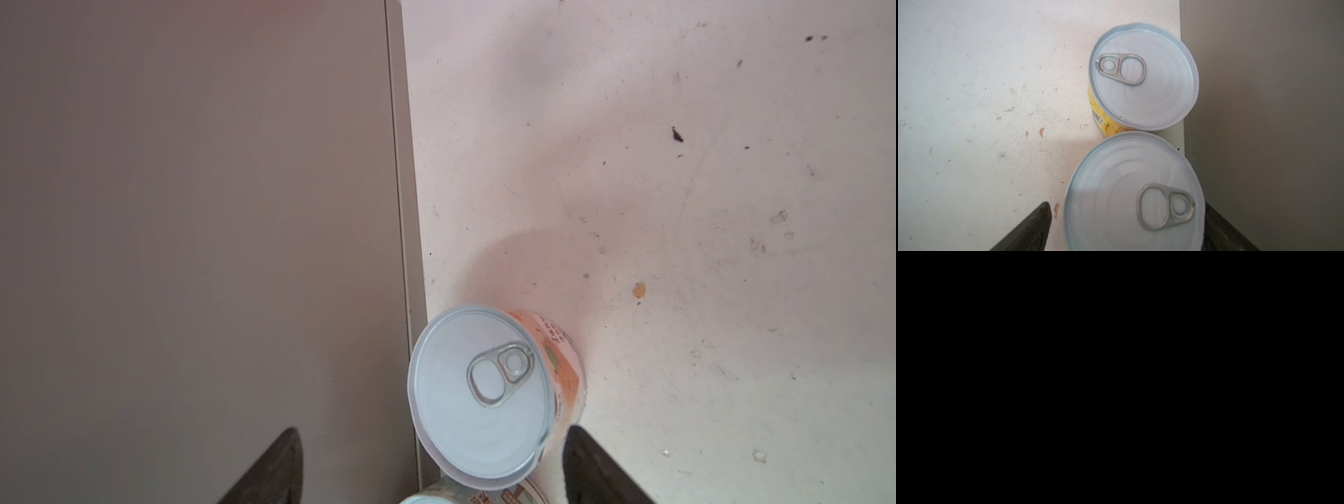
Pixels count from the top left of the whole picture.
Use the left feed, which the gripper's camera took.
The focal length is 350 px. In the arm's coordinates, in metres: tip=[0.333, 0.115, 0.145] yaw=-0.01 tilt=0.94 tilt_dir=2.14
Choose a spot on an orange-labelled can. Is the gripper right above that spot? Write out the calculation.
Orange-labelled can: pixel (480, 395)
Going straight down, the gripper lands at: (525, 409)
Offset right in the image ≈ -0.020 m
Offset up in the image ≈ 0.005 m
Image right, in the arm's axes = (cos(yaw), sin(yaw)) = (cos(-0.01), sin(-0.01)) = (1.000, -0.010)
Image up, in the arm's axes = (-sin(yaw), cos(yaw)) = (0.010, 1.000)
Move = offset right × image right + offset up × image up = -0.020 × (1.000, -0.010) + 0.005 × (0.010, 1.000) = (-0.020, 0.005) m
Target = tip + move = (0.333, 0.115) + (-0.020, 0.005) = (0.313, 0.120) m
Distance to move = √((-0.020)² + 0.005²) = 0.021 m
Lined up (within 0.02 m)? 0.021 ≥ 0.02, so no
